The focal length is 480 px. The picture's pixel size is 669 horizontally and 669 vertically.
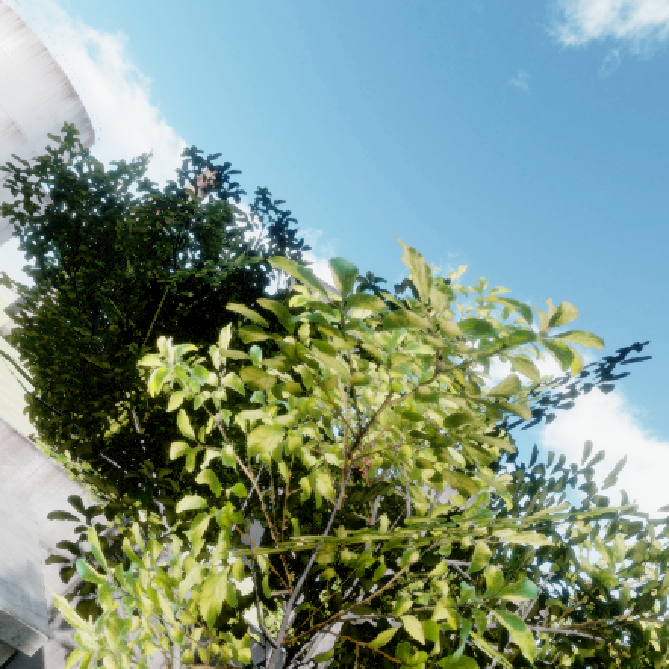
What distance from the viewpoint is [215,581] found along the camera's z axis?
203cm

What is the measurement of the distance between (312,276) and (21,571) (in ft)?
13.1

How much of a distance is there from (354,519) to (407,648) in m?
0.96

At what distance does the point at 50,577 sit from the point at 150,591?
234 inches

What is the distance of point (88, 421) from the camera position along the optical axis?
166 inches

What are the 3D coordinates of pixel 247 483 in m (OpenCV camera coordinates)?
(-1.04, 1.76, 5.51)

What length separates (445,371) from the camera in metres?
1.55

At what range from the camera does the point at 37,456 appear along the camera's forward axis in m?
6.39

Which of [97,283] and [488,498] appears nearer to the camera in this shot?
[488,498]

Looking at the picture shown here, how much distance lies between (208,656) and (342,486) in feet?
7.11

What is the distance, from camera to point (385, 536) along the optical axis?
1754 millimetres

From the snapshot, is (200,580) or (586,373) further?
(586,373)

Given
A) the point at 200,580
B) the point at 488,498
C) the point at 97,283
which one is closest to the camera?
the point at 488,498

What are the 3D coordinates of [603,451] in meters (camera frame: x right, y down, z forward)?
(2.02, 0.91, 3.88)

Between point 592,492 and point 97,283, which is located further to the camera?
point 97,283

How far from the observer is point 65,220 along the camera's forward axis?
7343 millimetres

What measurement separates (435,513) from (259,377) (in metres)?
1.34

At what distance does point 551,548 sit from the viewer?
3.56 meters

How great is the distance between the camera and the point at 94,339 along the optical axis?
7.96m

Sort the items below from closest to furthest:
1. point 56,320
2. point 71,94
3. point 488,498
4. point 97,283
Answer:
1. point 488,498
2. point 56,320
3. point 97,283
4. point 71,94

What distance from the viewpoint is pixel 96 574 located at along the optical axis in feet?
6.47

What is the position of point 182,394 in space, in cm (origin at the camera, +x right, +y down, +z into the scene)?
(-71, 28, 215)

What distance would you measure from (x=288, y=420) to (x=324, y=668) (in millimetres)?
13944
